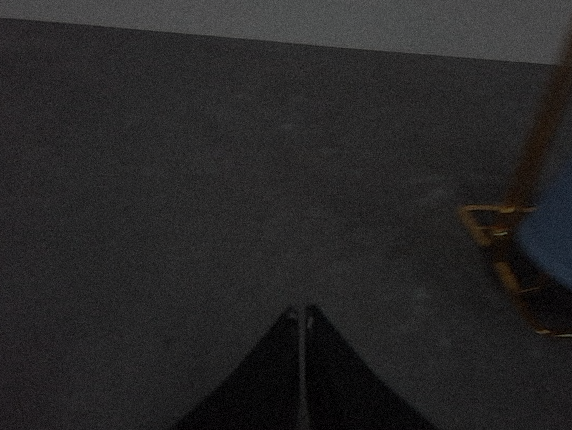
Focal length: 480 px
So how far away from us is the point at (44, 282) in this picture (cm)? 27.9 cm
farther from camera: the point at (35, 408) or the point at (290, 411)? the point at (35, 408)
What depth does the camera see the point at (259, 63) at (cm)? 60.6 cm
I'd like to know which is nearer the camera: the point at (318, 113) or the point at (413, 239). the point at (413, 239)
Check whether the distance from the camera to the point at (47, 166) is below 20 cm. nope
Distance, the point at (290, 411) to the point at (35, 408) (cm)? 16.7 cm
